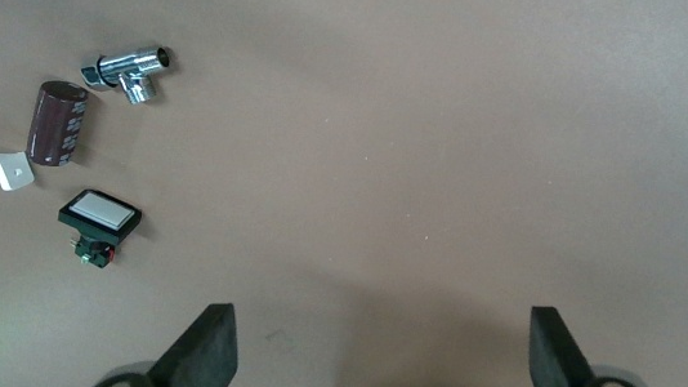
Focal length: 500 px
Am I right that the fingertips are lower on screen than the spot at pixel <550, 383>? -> no
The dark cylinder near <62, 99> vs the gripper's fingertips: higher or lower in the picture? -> higher
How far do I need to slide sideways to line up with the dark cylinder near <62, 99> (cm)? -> 24.9 to the left
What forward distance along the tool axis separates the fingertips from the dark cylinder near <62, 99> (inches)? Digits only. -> 8.2
